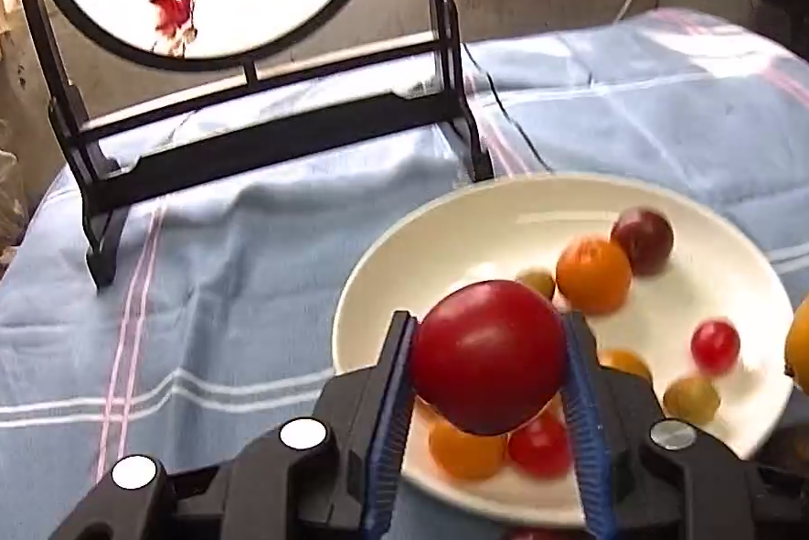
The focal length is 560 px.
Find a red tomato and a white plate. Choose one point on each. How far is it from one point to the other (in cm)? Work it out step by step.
Red tomato: pixel (491, 346), depth: about 10.1 cm
White plate: pixel (505, 226), depth: about 38.8 cm
Difference in the image plane: about 1.3 cm
Depth difference = 38.8 - 10.1 = 28.7 cm
Total distance = sqrt(difference in the image plane^2 + depth difference^2) = sqrt(1.3^2 + 28.7^2) = 28.7 cm
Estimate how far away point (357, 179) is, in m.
0.489
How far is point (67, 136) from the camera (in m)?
0.372
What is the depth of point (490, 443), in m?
0.231
